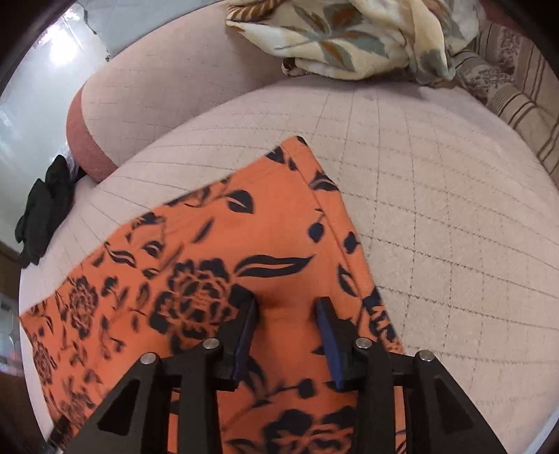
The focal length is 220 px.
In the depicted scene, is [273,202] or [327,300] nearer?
[327,300]

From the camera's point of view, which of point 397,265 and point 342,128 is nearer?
point 397,265

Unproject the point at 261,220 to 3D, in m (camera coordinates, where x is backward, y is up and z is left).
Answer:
(-0.133, 0.016, 0.013)

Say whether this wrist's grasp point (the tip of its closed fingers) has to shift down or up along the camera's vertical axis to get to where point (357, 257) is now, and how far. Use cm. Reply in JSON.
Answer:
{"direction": "up", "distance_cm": 3.0}

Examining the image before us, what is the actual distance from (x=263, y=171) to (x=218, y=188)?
0.036 meters

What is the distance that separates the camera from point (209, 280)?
123mm

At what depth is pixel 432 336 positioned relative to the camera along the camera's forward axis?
0.087 m

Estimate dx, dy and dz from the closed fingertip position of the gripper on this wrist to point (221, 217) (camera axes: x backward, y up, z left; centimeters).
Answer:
(-1.3, 5.6, 4.3)

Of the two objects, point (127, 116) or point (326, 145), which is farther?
point (127, 116)

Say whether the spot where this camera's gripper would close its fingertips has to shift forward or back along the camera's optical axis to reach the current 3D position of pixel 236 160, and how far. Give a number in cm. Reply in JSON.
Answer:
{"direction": "forward", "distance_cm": 3.5}

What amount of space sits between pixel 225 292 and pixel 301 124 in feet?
0.490

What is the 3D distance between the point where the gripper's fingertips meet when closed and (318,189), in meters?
0.076

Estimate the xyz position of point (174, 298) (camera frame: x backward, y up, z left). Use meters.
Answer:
(-0.123, -0.034, 0.069)

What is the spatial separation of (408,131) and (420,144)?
0.018 metres

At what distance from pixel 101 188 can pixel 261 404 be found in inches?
12.89

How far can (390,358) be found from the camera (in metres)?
0.068

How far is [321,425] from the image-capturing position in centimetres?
7.7

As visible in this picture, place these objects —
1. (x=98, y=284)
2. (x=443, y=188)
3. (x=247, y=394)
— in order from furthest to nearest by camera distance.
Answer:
1. (x=98, y=284)
2. (x=443, y=188)
3. (x=247, y=394)

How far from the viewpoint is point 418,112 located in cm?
15.2

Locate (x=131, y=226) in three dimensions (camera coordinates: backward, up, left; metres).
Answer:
(-0.162, 0.017, 0.138)

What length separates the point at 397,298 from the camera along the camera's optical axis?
0.329ft

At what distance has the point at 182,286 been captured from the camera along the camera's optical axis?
125mm

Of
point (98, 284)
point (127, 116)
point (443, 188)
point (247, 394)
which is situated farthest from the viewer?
point (127, 116)

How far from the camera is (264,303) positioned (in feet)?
0.373

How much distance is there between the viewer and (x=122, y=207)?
0.182m

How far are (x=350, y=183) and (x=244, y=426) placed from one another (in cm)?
15.9

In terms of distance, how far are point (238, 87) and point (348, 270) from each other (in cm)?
32.9
